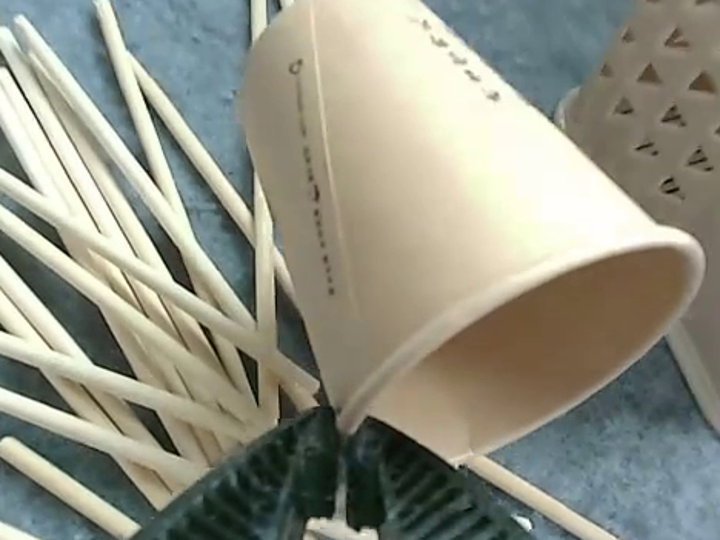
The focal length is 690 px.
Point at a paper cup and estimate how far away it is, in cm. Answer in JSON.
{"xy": [480, 280], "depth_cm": 9.8}
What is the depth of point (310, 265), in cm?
12.6
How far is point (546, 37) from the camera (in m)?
0.28
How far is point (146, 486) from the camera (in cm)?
19.0
